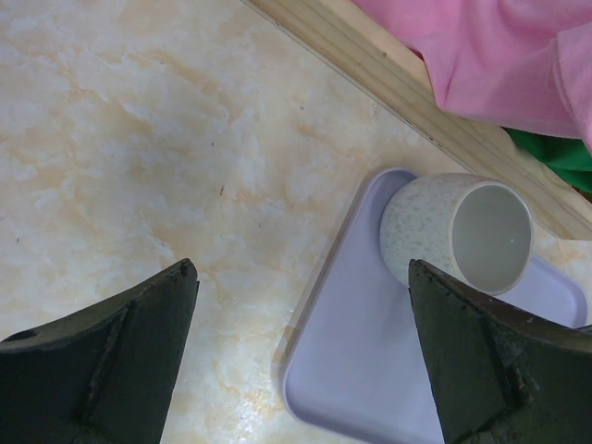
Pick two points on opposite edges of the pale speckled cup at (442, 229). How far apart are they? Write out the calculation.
Real span ≈ 11.0 cm
Opposite edges: (381, 223), (532, 240)
Span in pixels = √((532 − 381)² + (240 − 223)²) = 152 px
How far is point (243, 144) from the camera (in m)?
0.270
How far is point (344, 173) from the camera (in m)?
0.299
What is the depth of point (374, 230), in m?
0.307
